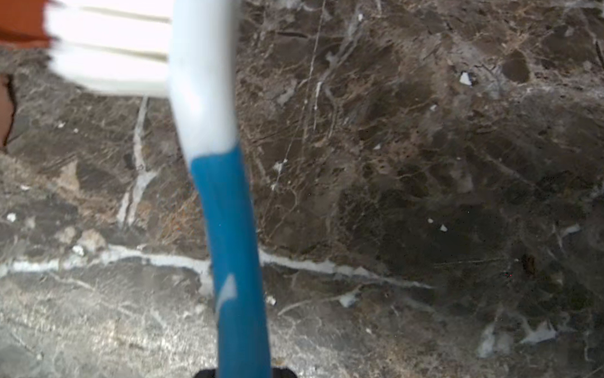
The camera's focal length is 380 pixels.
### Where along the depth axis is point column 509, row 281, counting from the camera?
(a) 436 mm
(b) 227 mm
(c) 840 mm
(b)

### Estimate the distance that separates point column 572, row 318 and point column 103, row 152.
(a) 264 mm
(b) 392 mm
(a)

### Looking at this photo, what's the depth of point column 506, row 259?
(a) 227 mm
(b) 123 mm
(a)

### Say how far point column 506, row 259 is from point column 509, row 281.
11 mm

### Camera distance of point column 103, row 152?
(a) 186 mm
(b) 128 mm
(a)

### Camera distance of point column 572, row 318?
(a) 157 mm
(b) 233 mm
(b)

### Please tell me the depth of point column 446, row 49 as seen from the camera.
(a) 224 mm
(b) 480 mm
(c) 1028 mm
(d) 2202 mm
(a)

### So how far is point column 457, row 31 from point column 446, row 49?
12 mm

